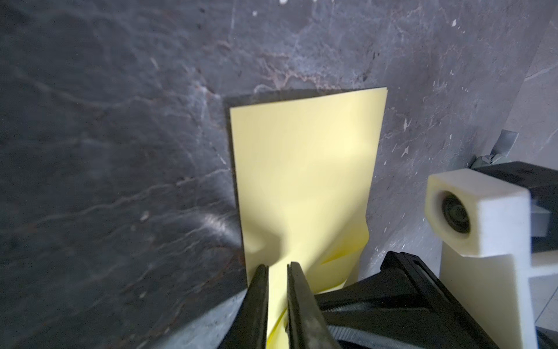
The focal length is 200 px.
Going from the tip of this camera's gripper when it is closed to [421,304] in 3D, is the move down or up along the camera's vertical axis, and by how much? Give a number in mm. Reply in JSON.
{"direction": "down", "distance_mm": 24}

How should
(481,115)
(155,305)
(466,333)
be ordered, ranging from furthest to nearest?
(481,115)
(466,333)
(155,305)

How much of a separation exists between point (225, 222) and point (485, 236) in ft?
0.355

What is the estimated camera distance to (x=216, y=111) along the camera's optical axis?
61 mm

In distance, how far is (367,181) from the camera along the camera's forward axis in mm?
132

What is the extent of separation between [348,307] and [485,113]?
0.351 m

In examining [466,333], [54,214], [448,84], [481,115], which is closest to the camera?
[54,214]

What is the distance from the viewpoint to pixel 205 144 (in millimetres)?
63

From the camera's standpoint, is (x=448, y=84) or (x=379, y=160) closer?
(x=379, y=160)

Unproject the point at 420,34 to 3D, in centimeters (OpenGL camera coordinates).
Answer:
(8.6, 7.4, -11.8)

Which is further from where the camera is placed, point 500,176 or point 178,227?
point 500,176

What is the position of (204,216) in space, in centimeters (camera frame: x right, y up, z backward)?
(-2.6, -1.7, -7.0)

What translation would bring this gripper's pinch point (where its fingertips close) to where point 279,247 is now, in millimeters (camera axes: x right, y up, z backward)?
(1, 13, -5)

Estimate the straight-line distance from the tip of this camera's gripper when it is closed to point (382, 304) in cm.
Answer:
7.4

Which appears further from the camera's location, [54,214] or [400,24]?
[400,24]

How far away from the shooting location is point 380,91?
109mm

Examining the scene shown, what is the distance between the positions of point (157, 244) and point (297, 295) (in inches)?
2.02

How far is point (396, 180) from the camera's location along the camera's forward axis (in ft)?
0.538

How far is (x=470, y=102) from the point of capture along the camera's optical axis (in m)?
0.225

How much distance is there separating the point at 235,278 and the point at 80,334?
0.050 metres

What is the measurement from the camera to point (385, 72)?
0.108 m

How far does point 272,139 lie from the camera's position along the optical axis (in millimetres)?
77

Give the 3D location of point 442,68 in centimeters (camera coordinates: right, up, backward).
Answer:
(12.8, 7.1, -15.2)

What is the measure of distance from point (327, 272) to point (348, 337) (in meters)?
0.037

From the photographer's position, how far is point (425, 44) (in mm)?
126

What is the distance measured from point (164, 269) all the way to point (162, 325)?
24mm

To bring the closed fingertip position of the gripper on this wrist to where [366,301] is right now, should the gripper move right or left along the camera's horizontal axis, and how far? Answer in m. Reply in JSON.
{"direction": "right", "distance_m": 0.054}
